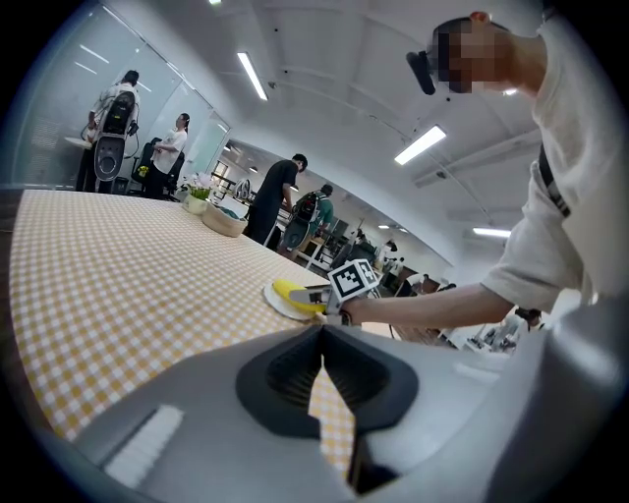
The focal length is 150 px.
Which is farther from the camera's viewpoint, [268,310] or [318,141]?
[318,141]

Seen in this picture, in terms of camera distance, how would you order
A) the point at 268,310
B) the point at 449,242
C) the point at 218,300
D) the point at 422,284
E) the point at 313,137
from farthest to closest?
the point at 422,284, the point at 449,242, the point at 313,137, the point at 268,310, the point at 218,300

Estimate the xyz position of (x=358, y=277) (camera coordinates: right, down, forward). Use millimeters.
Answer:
(79, 53, 277)

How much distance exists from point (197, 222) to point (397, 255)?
5506 mm

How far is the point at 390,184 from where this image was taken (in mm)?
3449

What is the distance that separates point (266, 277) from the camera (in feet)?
1.466

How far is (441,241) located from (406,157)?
3029 mm

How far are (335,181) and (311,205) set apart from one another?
1975 mm

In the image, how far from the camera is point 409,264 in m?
4.856

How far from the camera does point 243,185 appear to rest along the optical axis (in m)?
2.577

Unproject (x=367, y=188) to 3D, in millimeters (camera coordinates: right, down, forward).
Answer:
(1257, -1561, 3469)

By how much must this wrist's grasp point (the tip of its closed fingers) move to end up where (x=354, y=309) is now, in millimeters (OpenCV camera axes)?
(70, 72, 184)

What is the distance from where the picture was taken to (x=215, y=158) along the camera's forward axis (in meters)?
3.166

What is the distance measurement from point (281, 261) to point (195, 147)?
4.017 m

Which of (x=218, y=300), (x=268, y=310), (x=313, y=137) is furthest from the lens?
(x=313, y=137)

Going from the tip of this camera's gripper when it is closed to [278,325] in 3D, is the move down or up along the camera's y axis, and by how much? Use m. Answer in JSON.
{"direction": "down", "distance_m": 0.101}

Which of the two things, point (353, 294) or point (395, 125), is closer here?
point (353, 294)

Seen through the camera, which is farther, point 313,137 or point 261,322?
point 313,137

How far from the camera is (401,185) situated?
3452 millimetres

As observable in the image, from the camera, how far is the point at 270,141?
326.3cm

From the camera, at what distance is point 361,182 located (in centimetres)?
344.5

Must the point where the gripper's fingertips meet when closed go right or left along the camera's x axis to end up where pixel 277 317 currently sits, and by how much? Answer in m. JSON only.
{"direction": "left", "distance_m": 0.093}

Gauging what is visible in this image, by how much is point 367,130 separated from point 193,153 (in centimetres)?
415.1

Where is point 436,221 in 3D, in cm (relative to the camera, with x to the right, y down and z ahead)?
(348.9, -83.3, 360.2)

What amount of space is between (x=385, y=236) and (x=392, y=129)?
374.5 centimetres

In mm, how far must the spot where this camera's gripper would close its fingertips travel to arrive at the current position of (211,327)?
200

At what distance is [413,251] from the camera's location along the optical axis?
15.686 feet
